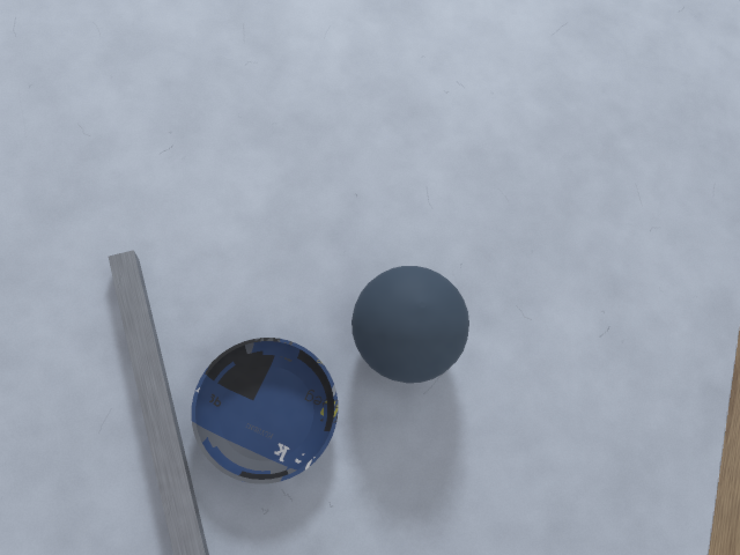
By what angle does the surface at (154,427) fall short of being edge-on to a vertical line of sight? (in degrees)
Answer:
about 90 deg
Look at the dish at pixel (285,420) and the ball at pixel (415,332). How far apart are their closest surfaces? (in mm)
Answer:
about 21 mm
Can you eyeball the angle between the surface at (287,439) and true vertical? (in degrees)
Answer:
about 90 deg
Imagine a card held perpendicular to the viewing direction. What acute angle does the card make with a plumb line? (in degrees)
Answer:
about 67 deg
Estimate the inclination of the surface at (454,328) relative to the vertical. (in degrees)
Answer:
about 49 deg
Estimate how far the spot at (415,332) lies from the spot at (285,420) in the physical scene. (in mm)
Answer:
about 96 mm
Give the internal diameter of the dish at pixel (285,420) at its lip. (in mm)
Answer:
about 75 mm
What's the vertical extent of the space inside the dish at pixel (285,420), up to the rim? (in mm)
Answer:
about 16 mm
